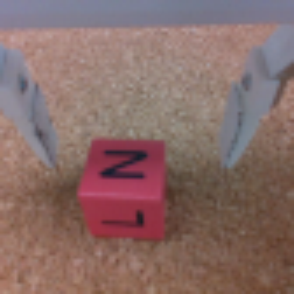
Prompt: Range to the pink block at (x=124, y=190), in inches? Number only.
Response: 5.6

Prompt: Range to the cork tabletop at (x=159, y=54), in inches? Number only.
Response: 10.6

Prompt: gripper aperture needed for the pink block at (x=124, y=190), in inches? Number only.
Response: 1.3

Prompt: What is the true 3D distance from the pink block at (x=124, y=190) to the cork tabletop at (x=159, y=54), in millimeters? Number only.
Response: 153

